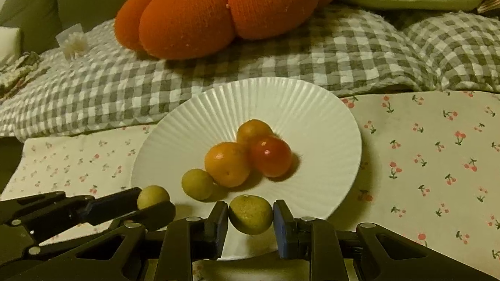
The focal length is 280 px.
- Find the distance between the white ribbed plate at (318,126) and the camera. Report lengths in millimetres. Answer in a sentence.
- In this image, the depth of the white ribbed plate at (318,126) is roughly 256 millimetres.
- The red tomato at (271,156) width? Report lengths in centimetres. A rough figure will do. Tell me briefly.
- The red tomato at (271,156) measures 4 centimetres across.
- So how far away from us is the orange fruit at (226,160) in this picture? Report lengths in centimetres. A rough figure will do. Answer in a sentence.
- The distance from the camera to the orange fruit at (226,160) is 23 centimetres.
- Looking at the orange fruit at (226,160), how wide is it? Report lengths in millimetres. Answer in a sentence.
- The span of the orange fruit at (226,160) from edge to edge is 38 millimetres.
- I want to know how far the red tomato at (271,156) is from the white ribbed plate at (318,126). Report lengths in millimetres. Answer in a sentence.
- Measured in 3D, the distance from the red tomato at (271,156) to the white ribbed plate at (318,126) is 60 millimetres.
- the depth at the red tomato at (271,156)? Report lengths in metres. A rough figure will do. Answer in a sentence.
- Measured from the camera, the red tomato at (271,156) is 0.23 metres away.
